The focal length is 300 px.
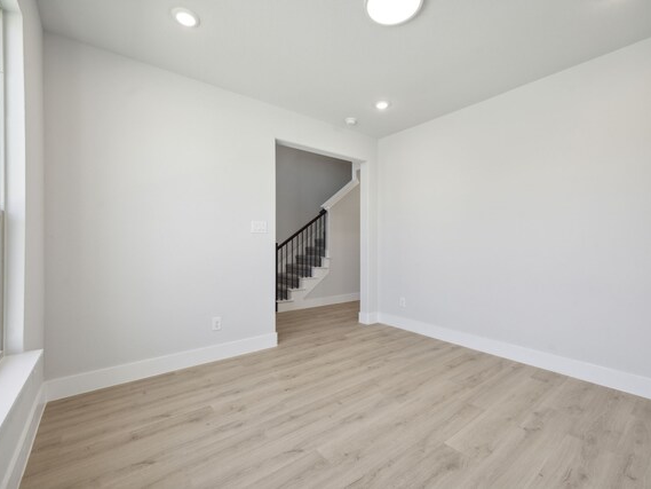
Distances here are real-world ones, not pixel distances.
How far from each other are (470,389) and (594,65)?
8.98ft

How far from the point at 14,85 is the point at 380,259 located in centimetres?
365

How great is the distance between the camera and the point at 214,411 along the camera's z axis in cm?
198

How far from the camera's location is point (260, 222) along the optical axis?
122 inches

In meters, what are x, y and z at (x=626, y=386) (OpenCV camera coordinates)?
(2.26, 1.06, 2.17)

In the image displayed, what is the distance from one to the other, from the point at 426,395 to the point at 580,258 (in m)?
1.71

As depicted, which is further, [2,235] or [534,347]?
[534,347]

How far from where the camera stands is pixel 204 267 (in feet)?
9.03

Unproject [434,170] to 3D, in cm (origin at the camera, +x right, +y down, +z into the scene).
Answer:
(129, -88, 350)

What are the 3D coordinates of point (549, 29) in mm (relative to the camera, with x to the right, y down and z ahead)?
(1522, -1459, 1976)

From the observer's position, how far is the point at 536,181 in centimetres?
266

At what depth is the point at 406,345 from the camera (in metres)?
3.22

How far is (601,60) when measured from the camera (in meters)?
2.28

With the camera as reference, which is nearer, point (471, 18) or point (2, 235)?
point (2, 235)

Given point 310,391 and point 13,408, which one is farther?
point 310,391

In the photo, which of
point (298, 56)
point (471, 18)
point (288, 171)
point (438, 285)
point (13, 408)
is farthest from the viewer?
point (288, 171)

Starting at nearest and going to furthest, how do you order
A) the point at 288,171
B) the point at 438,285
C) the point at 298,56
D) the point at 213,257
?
1. the point at 298,56
2. the point at 213,257
3. the point at 438,285
4. the point at 288,171

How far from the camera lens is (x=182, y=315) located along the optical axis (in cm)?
265

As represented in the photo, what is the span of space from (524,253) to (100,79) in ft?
12.6

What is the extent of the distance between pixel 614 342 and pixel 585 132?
169 centimetres

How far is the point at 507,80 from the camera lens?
2.63 meters

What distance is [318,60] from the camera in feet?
7.82

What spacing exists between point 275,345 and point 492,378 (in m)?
2.05
